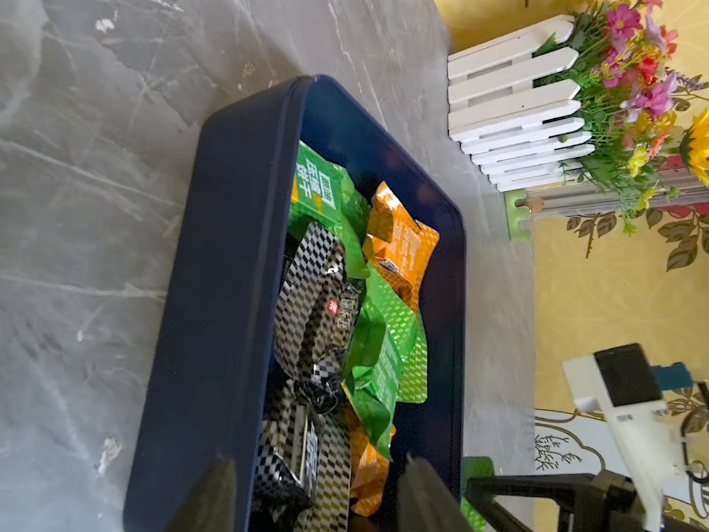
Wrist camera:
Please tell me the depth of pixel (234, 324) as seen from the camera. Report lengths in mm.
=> 142 millimeters
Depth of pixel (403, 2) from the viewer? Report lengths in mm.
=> 385 millimeters
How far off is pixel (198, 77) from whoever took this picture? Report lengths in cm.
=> 18.6 centimeters
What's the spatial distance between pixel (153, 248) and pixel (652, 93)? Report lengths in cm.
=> 43.6 centimeters
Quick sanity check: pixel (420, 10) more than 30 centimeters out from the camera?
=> yes
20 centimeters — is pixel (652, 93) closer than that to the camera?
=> no
